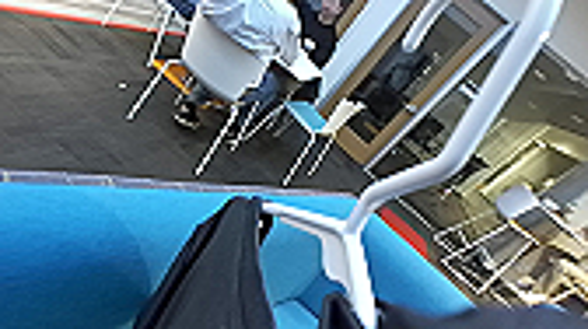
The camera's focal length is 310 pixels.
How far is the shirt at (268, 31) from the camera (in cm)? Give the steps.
Actual span ≈ 35.7 cm
Edges: (222, 31), (299, 31)
Span in the image = 299 − 222 = 77 px
Depth = focal length × actual span / span in the image = 310 × 35.7 / 77 = 143.7 cm
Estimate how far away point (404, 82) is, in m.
3.55
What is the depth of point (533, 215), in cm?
288.6
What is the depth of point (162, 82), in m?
2.35
